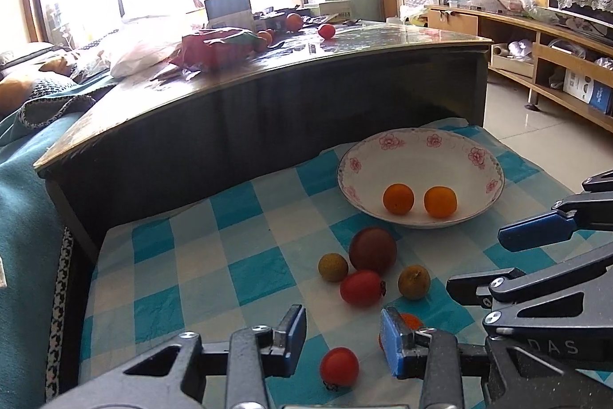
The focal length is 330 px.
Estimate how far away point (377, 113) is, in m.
0.41
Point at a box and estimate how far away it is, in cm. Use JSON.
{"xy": [581, 87], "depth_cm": 92.6}
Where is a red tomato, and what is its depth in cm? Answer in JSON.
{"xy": [361, 289], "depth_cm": 25.3}
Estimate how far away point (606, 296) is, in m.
0.07
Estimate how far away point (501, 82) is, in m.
1.44
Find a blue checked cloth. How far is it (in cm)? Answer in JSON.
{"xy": [223, 264], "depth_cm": 31.0}
